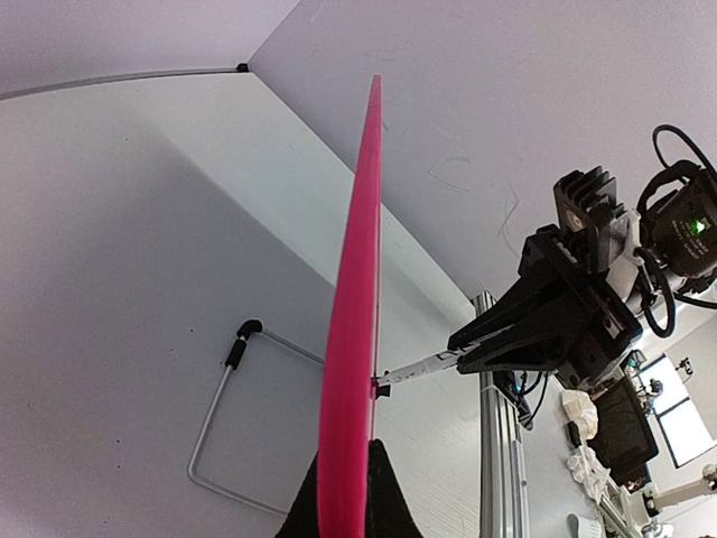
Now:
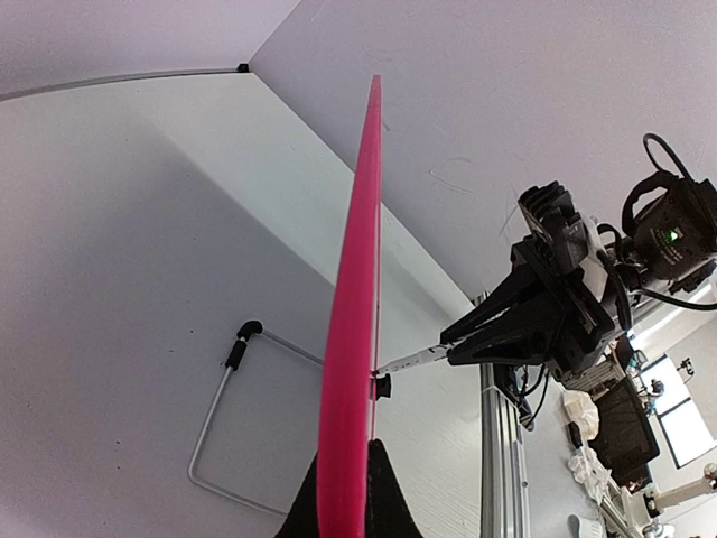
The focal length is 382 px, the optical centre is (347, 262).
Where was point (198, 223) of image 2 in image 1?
[198, 222]
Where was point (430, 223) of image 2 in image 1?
[429, 223]
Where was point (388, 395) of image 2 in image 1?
[387, 394]
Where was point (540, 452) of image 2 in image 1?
[539, 451]
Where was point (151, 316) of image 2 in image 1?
[151, 315]
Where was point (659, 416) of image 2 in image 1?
[658, 415]
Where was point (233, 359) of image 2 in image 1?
[233, 358]
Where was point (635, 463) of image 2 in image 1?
[634, 462]
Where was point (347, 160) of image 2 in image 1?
[347, 160]
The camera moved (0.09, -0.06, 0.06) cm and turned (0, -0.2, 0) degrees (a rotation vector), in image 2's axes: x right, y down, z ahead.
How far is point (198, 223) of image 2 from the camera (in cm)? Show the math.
Match in image 1: (198, 222)
Lens distortion: too large to triangulate
Estimated depth ≈ 36.1 cm
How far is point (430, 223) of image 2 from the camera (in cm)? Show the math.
Match in image 1: (429, 223)
Lens distortion: small
Corrected for the turn = (429, 223) rotated by (0, 0.2, 0) degrees = (430, 223)
Parallax in x = 430 - 430 = 0 px, too small to triangulate
Estimated depth ≈ 78.4 cm
